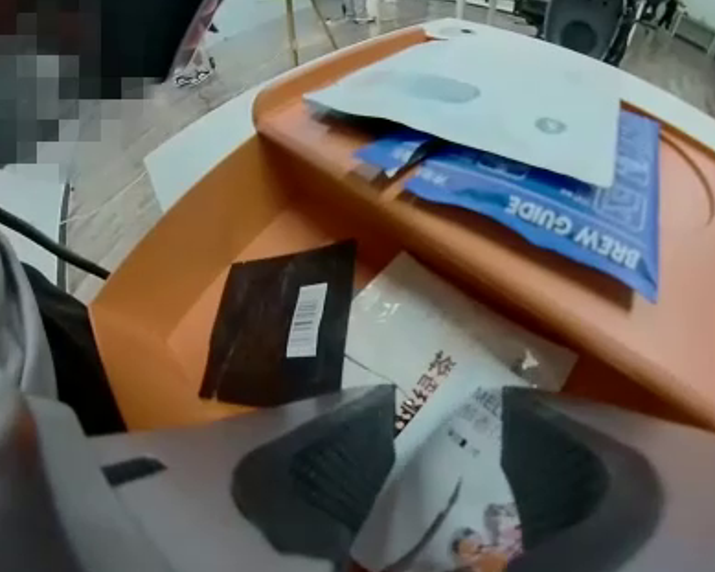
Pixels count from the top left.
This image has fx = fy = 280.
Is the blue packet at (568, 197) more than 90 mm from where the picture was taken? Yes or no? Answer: No.
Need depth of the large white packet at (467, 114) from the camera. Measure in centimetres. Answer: 8.0 cm.
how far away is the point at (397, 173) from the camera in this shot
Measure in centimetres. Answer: 9.0 cm.
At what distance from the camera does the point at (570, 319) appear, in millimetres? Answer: 56 mm.
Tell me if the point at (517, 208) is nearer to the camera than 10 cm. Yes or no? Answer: Yes.
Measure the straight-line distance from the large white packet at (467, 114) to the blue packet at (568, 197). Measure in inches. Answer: 1.8 in.
